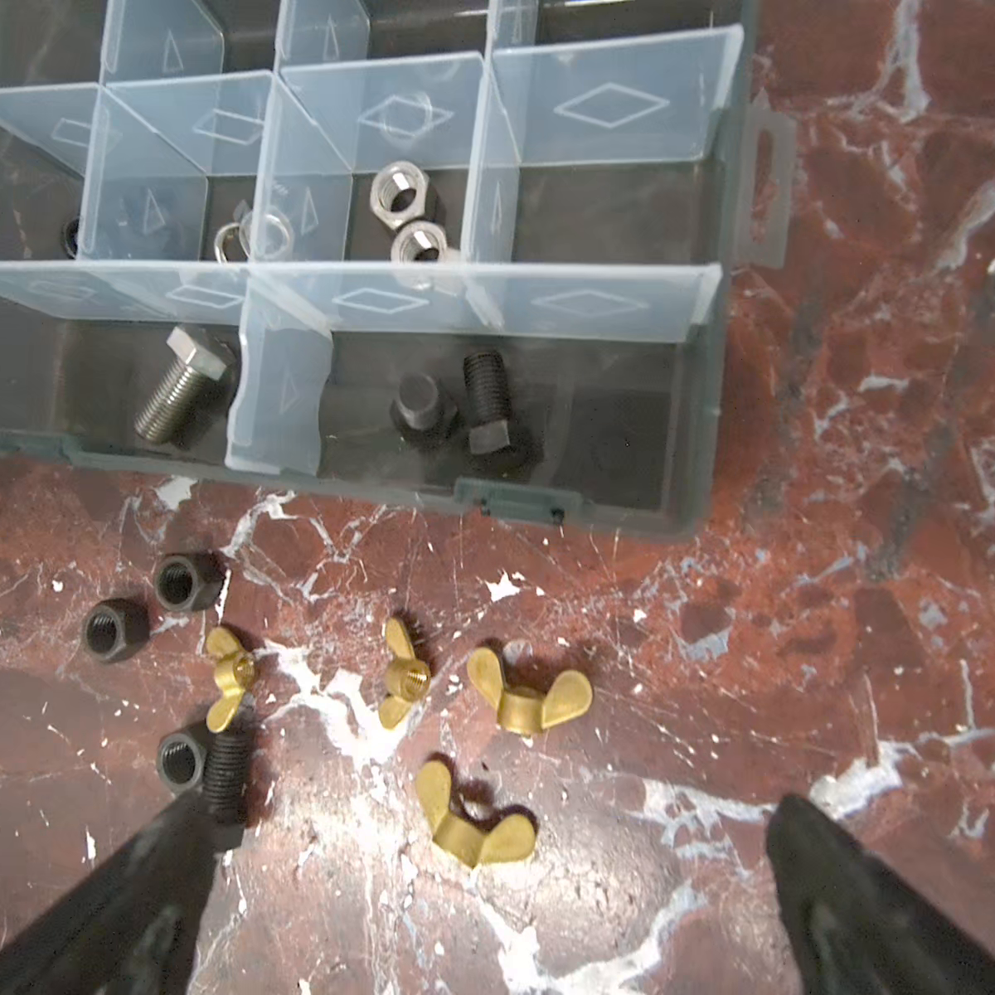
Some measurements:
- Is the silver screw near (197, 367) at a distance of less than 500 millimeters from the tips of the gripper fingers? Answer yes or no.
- Yes
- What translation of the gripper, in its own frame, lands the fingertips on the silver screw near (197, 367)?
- Left 114 millimeters, up 30 millimeters, forward 169 millimeters
